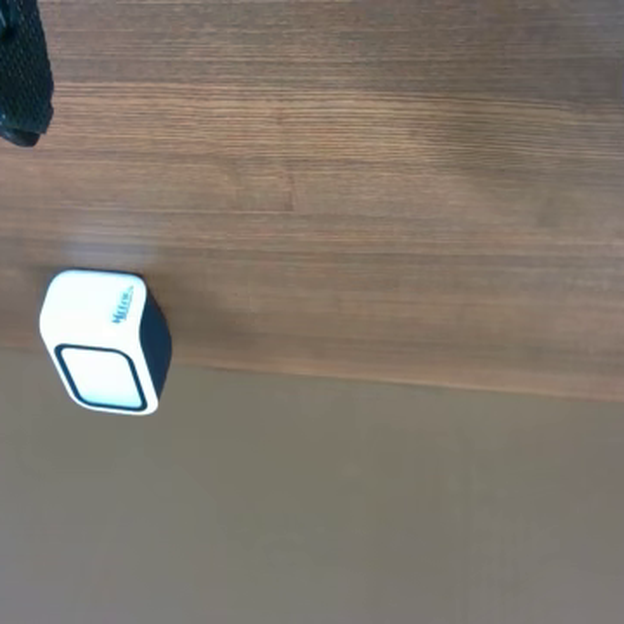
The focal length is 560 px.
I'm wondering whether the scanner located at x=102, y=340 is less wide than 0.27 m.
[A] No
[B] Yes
B
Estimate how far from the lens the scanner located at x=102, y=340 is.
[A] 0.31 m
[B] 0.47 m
B
